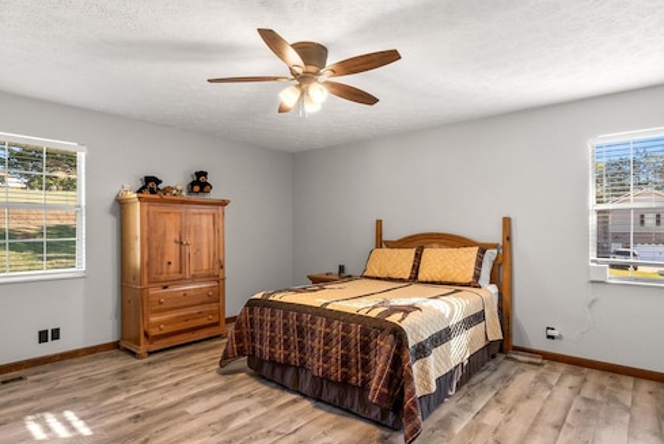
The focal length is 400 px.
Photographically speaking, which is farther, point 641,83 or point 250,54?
point 641,83

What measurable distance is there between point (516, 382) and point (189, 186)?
3.98 meters

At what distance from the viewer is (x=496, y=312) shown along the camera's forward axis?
387cm

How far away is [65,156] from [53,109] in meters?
0.45

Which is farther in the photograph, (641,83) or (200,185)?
(200,185)

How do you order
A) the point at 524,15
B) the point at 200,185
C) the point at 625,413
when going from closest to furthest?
the point at 524,15 < the point at 625,413 < the point at 200,185

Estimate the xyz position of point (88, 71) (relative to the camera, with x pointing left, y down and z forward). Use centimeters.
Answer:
(186, -115, 304)

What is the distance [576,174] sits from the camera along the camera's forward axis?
381 centimetres

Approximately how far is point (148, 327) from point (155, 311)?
0.55ft

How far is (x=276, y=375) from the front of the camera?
3.27 m

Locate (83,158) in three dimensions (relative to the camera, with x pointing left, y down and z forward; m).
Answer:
(2.51, -0.64, 3.99)

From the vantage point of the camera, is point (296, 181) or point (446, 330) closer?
point (446, 330)

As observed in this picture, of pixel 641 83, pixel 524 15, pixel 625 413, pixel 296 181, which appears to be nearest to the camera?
pixel 524 15

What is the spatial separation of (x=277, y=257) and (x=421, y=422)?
3834mm

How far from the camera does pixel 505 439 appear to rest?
2446mm

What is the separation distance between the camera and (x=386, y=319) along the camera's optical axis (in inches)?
105

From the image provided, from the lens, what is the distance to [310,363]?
299 cm

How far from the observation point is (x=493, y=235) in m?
4.28

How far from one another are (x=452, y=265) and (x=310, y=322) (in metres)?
1.82

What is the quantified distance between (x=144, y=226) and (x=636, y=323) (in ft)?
15.1

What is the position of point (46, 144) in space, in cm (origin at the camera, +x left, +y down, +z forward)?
(271, -73, 376)

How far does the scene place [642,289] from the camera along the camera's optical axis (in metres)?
3.47

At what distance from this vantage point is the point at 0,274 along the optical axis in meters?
3.49
